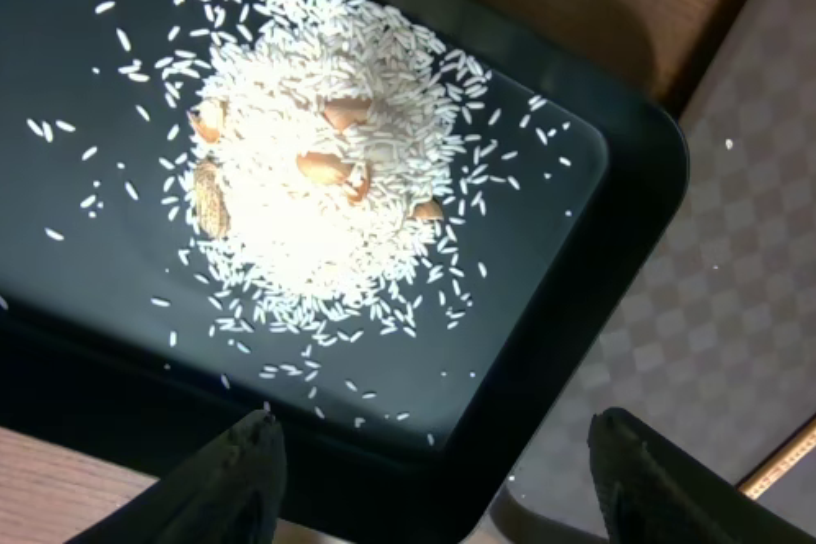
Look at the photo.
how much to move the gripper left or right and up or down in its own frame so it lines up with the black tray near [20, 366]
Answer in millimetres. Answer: 148 millimetres left and 49 millimetres down.
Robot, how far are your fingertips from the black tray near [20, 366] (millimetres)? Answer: 176 millimetres.
